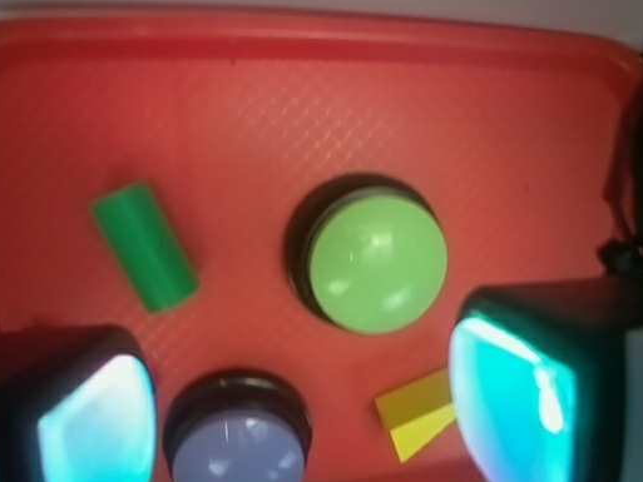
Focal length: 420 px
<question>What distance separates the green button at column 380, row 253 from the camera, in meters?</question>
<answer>0.196 m</answer>
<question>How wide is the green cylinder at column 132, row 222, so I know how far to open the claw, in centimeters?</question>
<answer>2.7 cm</answer>
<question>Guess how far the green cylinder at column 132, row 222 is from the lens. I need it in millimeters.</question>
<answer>184 mm</answer>
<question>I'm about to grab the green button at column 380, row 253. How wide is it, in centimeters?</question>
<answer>6.9 cm</answer>
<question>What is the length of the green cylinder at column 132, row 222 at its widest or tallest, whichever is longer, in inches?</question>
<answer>2.3 in</answer>
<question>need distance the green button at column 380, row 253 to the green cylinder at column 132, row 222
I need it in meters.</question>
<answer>0.115 m</answer>
